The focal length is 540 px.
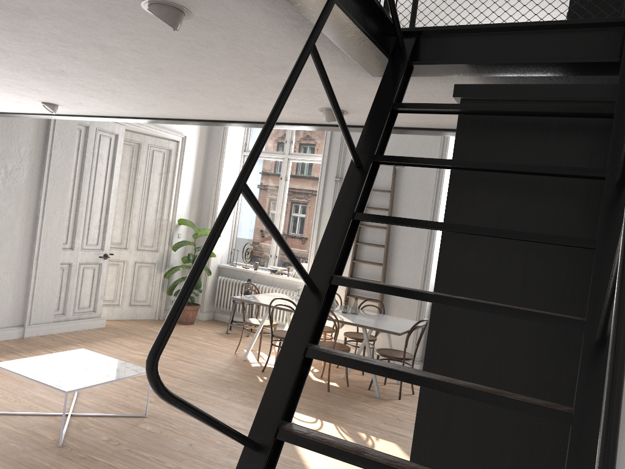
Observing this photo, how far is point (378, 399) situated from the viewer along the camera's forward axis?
19.4 feet

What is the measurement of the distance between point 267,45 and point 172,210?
6635mm

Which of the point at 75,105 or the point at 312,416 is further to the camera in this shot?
the point at 312,416

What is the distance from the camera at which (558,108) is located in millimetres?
1756

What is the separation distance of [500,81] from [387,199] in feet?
17.7

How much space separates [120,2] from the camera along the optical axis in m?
1.92

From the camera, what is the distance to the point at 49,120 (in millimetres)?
6403

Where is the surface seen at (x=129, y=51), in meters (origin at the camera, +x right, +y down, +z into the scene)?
(-0.86, -0.88, 2.53)

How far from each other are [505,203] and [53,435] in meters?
3.63

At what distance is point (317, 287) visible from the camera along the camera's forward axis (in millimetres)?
1709

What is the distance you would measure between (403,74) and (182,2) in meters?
0.84

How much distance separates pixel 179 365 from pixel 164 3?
4970mm

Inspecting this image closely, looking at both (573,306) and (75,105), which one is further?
(75,105)

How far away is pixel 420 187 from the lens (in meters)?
7.41

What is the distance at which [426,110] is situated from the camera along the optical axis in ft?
6.57

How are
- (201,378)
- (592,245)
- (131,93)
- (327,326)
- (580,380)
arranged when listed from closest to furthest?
1. (580,380)
2. (592,245)
3. (131,93)
4. (201,378)
5. (327,326)

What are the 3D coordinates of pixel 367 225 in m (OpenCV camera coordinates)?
(0.78, -0.20, 7.70)

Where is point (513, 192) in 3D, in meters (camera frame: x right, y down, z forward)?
(0.72, -0.17, 1.95)

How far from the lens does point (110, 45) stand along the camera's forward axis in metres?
2.48

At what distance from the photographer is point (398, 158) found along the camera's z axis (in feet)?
6.15

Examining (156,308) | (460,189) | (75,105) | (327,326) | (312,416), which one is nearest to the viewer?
(460,189)

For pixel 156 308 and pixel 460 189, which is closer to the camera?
pixel 460 189

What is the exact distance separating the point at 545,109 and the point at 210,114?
261 cm
